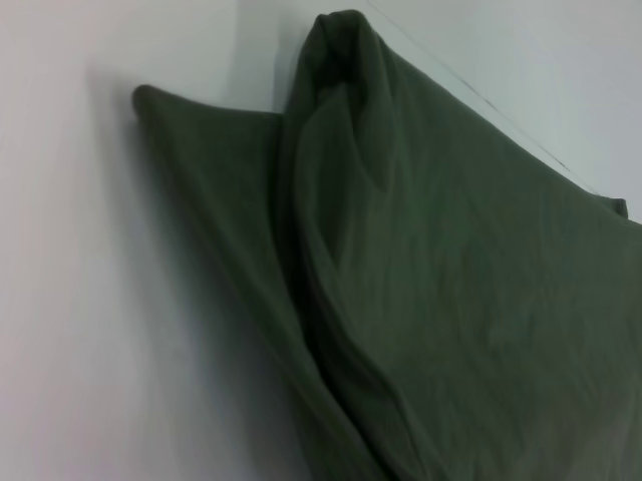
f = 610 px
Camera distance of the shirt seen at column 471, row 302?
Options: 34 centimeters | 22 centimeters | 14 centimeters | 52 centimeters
34 centimeters
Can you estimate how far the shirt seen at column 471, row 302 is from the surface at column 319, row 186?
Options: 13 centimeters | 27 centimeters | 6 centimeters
13 centimeters
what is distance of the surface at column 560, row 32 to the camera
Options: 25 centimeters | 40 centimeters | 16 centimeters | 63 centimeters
63 centimeters
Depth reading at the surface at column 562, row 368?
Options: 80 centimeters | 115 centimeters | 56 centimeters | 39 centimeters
39 centimeters
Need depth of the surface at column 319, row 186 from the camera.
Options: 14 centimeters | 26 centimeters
26 centimeters
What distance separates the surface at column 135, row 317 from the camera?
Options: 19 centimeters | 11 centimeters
19 centimeters
